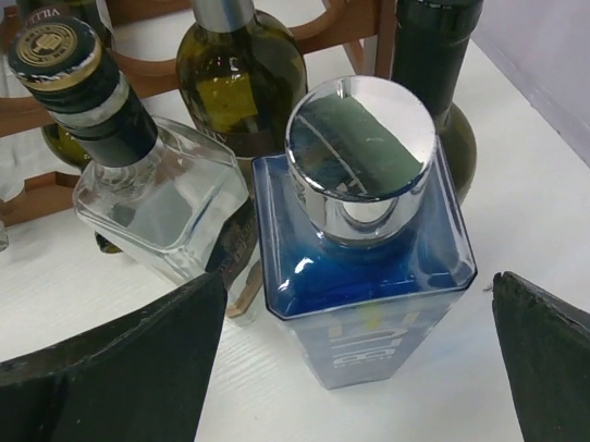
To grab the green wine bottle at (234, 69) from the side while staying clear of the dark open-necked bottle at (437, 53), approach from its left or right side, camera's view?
Left
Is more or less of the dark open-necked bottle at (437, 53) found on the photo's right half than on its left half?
More
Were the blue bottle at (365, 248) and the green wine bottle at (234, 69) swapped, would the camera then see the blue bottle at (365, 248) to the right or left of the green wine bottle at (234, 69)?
Left
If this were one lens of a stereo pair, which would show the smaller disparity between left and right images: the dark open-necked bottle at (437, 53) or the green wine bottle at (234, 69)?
The green wine bottle
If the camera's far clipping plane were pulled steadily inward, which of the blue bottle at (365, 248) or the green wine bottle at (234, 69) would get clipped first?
The green wine bottle
